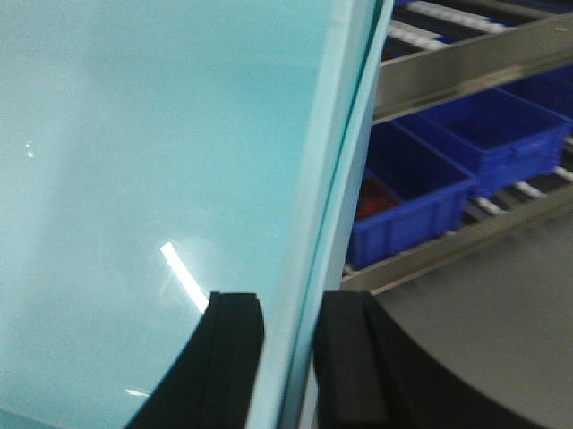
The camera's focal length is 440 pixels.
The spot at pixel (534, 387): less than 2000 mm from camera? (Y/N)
Y
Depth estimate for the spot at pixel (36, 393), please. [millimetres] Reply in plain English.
That's 226 mm.
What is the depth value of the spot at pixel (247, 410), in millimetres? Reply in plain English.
Looks like 75 mm.
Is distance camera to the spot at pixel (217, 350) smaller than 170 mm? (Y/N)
Y
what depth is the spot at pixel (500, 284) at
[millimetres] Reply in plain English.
Roughly 1148 mm from the viewpoint.
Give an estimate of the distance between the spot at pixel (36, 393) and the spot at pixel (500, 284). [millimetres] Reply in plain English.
1151 mm or so.
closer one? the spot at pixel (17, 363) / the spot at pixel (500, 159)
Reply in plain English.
The spot at pixel (17, 363) sits closer.
